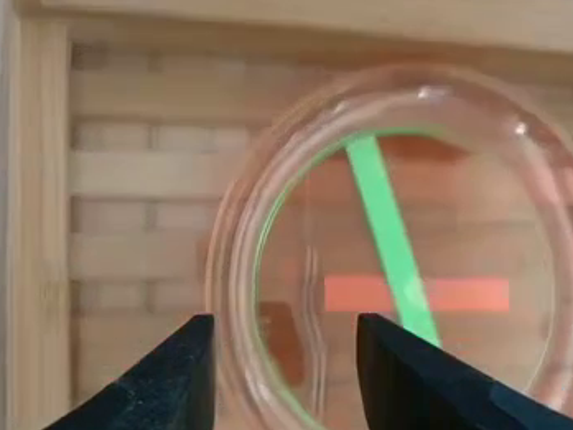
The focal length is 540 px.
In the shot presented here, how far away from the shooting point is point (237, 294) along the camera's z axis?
0.590 feet

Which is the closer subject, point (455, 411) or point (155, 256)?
point (455, 411)

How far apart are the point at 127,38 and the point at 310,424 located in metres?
0.142

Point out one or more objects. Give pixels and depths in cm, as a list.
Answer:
- green strip [392, 239]: 19.8 cm
- red strip [466, 294]: 20.5 cm

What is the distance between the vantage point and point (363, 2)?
0.583ft

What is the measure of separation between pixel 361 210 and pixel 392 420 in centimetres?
11.5

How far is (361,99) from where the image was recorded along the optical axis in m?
0.195

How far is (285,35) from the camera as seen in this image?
17.5cm

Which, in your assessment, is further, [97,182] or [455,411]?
[97,182]

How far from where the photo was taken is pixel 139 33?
0.550ft

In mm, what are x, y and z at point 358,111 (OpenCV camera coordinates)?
(25, -37, 196)

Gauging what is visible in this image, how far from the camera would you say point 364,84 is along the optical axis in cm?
19.3

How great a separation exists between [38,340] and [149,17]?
0.102 m

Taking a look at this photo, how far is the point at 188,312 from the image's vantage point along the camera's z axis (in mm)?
175

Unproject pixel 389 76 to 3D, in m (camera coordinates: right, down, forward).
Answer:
(0.036, -0.048, 0.194)

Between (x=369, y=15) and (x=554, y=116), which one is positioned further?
(x=554, y=116)

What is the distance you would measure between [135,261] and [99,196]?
2.4cm

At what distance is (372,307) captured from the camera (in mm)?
193
